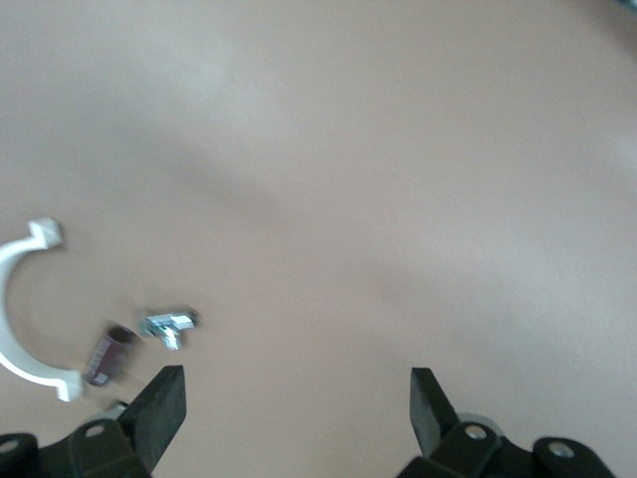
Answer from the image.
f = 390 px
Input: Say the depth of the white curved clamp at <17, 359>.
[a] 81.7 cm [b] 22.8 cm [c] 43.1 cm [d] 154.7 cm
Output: c
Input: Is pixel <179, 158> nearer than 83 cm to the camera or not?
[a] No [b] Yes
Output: b
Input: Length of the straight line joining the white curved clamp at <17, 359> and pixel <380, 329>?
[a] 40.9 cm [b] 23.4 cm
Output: a
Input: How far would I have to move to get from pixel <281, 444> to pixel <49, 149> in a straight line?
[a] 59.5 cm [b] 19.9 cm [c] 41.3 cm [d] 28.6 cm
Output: c
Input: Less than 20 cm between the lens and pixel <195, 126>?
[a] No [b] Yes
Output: a
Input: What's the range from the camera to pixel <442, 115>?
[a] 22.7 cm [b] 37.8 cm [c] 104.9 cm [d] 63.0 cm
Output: b
